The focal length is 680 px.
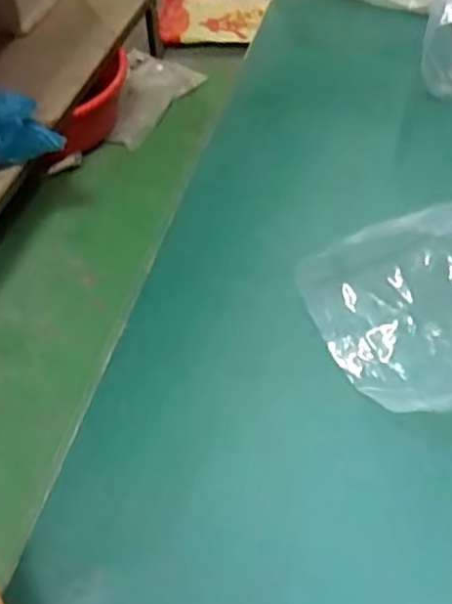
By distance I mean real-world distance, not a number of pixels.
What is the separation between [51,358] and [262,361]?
997 mm

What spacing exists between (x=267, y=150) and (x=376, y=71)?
0.455 ft

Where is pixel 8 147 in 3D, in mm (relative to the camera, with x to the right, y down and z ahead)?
(-407, -289, 1269)

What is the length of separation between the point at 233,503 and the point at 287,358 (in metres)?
0.100

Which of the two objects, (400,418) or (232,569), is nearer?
(232,569)

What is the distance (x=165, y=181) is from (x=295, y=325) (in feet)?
3.602

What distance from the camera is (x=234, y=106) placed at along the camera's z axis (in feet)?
1.995

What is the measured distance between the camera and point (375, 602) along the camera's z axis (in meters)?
0.341

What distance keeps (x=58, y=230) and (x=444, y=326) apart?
120.6 centimetres

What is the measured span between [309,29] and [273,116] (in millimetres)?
129

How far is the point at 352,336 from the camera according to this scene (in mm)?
446

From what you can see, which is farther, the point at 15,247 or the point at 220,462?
the point at 15,247

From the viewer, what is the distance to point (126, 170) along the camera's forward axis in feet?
5.083

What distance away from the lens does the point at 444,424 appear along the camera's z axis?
0.392m

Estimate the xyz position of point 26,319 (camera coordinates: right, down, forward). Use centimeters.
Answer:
(-41.5, 3.6, 141.1)

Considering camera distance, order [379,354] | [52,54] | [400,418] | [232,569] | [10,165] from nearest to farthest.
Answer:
[232,569] < [400,418] < [379,354] < [10,165] < [52,54]

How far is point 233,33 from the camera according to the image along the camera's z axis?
189.2 cm

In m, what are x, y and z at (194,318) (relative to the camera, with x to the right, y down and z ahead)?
(-0.020, 0.011, 0.442)

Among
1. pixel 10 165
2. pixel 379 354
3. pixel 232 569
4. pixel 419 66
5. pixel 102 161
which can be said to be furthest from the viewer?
pixel 102 161

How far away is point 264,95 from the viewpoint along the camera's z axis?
624mm

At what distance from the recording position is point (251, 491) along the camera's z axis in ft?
1.228

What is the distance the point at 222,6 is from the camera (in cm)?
196.4

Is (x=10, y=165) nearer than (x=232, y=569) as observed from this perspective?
No
